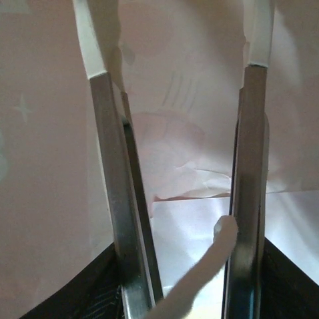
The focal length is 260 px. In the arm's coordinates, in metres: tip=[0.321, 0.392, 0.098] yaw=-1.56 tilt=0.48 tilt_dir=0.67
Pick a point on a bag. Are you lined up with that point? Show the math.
Bag: at (193, 133)
Going straight down, the gripper lands at: (229, 193)
Offset right in the picture ≈ -0.025 m
Offset up in the picture ≈ 0.040 m
Picture right, in the arm's axes = (cos(yaw), sin(yaw)) = (cos(-1.56), sin(-1.56)) = (0.011, -1.000)
Picture up, in the arm's axes = (-sin(yaw), cos(yaw)) = (1.000, 0.011)
Move = offset right × picture right + offset up × picture up = -0.025 × (0.011, -1.000) + 0.040 × (1.000, 0.011) = (0.040, 0.025) m
Target = tip + move = (0.321, 0.392) + (0.040, 0.025) = (0.361, 0.417) m
Length of the move = √(0.040² + 0.025²) = 0.047 m
Lined up (within 0.02 m)? 0.047 ≥ 0.02, so no
